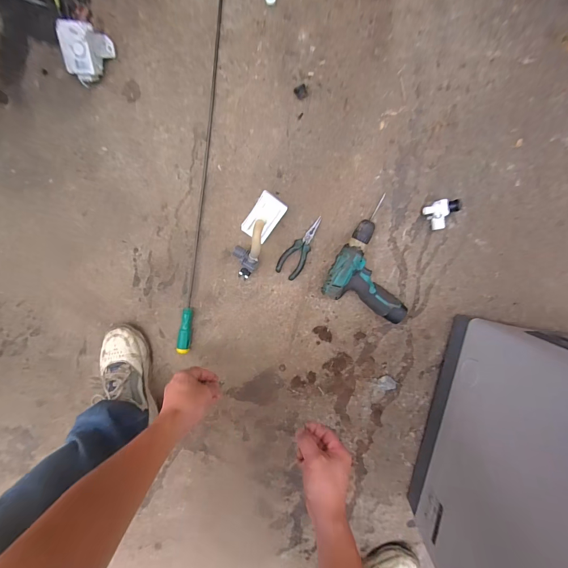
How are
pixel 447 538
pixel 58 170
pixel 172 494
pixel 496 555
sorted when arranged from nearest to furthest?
pixel 496 555 < pixel 447 538 < pixel 58 170 < pixel 172 494

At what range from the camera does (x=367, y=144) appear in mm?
694

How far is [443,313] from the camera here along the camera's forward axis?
77.0cm

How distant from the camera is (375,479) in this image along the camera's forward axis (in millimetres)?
822

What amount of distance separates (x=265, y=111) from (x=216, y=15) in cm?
20.0

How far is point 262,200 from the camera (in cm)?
68.7

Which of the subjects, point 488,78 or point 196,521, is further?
point 196,521

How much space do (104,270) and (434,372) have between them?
84.2 cm

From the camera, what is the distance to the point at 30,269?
2.548 ft

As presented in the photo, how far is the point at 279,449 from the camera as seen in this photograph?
82.0cm

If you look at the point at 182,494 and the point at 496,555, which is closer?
the point at 496,555

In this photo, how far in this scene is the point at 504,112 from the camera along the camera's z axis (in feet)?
2.225

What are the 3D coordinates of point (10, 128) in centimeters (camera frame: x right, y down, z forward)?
(-61.5, -34.9, 71.8)

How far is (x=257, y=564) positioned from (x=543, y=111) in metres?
1.306

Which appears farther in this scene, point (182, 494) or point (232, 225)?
point (182, 494)

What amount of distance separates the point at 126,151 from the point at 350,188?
50.4 centimetres

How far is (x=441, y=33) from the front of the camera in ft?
2.129

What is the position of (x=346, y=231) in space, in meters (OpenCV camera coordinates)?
(0.145, -0.121, 0.738)

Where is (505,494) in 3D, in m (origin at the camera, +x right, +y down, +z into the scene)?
(0.401, 0.382, 0.579)

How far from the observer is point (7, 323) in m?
0.797

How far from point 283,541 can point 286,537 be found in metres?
0.013

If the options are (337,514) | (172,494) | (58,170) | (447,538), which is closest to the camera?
(337,514)

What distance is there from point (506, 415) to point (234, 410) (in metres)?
0.584
